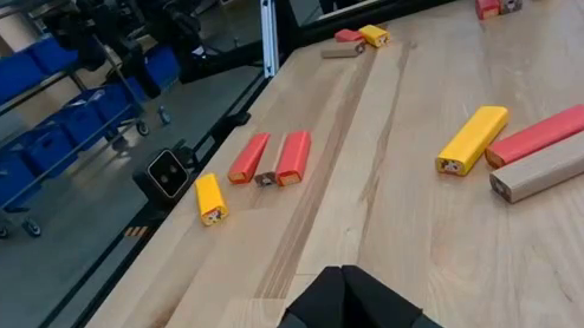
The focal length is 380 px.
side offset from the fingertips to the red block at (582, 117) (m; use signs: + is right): 0.181
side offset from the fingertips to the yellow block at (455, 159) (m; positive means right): 0.099
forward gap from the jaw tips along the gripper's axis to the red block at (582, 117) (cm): 17.6
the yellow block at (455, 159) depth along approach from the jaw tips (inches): 7.2
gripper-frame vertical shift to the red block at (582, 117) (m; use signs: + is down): -0.027
